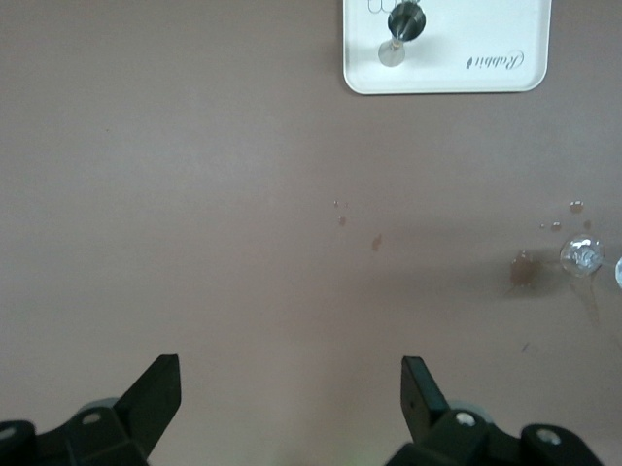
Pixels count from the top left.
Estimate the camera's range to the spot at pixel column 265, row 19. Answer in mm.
It's roughly 575 mm from the lens.
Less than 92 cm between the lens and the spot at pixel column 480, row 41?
Yep.
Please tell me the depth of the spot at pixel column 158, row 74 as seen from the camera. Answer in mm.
The camera is 590 mm from the spot at pixel column 158, row 74.
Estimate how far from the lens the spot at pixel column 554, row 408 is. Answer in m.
Approximately 0.651 m.
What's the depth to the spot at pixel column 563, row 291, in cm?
Its depth is about 62.3 cm.
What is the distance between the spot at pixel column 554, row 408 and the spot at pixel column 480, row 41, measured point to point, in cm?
I'd say 62.6 cm.
